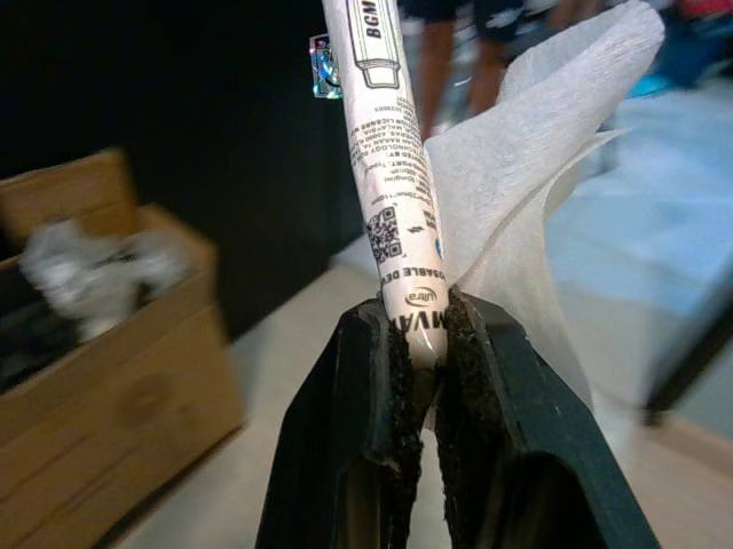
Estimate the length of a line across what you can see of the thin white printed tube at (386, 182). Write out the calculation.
Real size ≈ 1.8 cm
Edges: (357, 188), (431, 173)
Apparent size = √((431 - 357)² + (188 - 173)²) = 76 px
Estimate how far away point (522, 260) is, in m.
0.11
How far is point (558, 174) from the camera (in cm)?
11.4
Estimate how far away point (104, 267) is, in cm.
57.2
